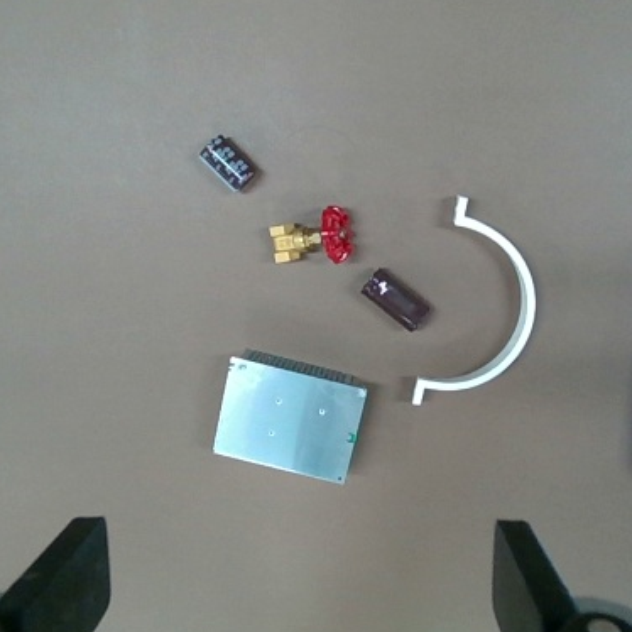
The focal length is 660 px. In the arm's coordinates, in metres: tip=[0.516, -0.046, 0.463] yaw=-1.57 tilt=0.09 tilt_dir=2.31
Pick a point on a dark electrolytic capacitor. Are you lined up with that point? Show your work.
Dark electrolytic capacitor: at (387, 291)
Spot straight below the gripper: (362, 301)
Gap right in the image ≈ 0.024 m
Gap up in the image ≈ 0.013 m
Image right, in the arm's axes = (cos(yaw), sin(yaw)) = (cos(-1.57), sin(-1.57)) = (0.001, -1.000)
Image up, in the arm's axes = (-sin(yaw), cos(yaw)) = (1.000, 0.001)
Move = gap right * image right + gap up * image up = 0.024 * (0.001, -1.000) + 0.013 * (1.000, 0.001) = (0.013, -0.024) m
Goal = tip + move = (0.516, -0.046) + (0.013, -0.024) = (0.529, -0.070) m
Distance to move = sqrt(0.013^2 + (-0.024)^2) = 0.027 m
Lined up (within 0.02 m)? 0.027 >= 0.02, so no
